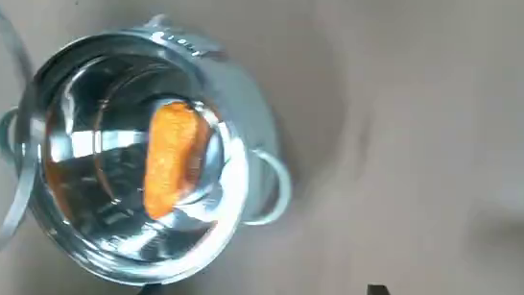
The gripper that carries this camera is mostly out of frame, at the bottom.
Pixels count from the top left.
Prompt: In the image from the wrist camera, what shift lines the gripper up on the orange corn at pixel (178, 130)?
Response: 109mm to the left, 58mm up

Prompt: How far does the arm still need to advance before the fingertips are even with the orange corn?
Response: around 250mm

